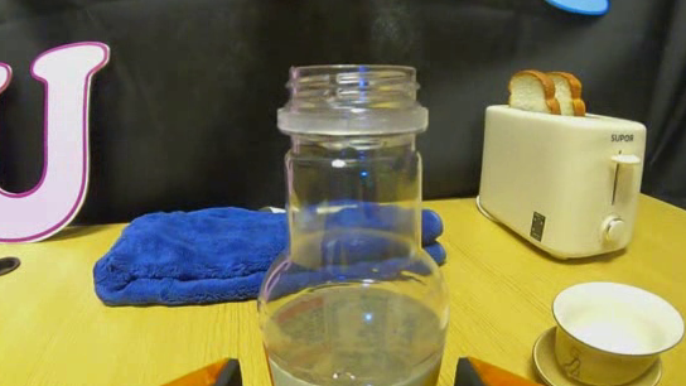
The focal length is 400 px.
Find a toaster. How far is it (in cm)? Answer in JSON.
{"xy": [559, 183], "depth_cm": 37.4}
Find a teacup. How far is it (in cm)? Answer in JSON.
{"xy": [621, 326], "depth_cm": 20.7}
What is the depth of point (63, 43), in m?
0.388
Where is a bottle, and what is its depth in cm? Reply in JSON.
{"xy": [352, 290], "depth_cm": 10.0}
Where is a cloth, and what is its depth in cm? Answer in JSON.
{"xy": [189, 256], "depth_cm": 35.5}
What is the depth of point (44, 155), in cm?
42.7
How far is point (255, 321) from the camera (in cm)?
31.2
